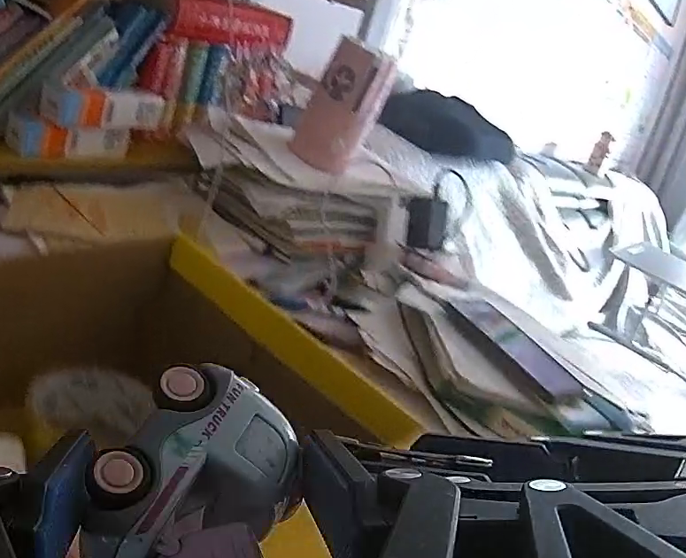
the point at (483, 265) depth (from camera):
1464 millimetres
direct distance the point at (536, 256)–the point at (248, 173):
1197 millimetres
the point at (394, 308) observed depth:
678 millimetres
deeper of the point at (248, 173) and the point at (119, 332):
The point at (248, 173)
